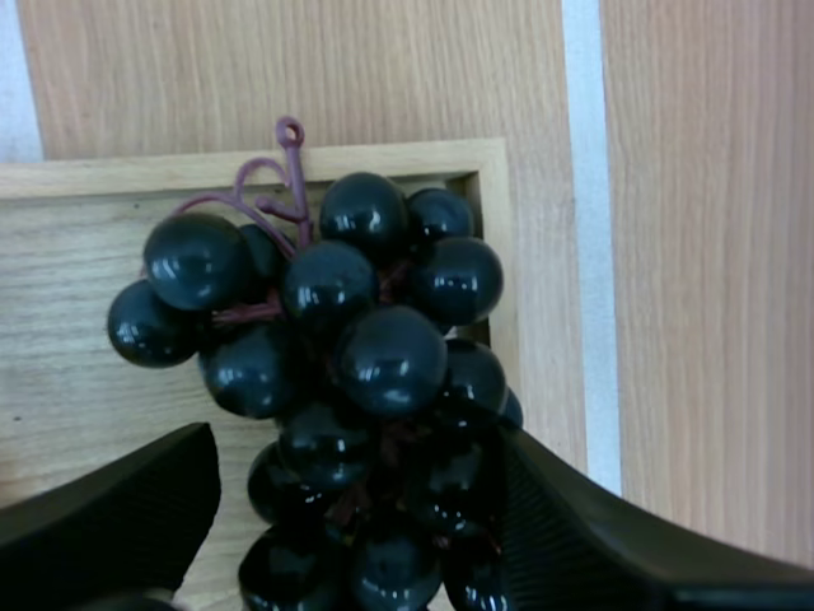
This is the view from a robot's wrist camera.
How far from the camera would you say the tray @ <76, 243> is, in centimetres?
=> About 13.0 centimetres from the camera.
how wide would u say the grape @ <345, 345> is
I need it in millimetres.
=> roughly 21 millimetres
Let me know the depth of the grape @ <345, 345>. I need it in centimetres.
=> About 9.0 centimetres from the camera.
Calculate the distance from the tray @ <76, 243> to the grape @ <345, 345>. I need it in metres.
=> About 0.090 metres.
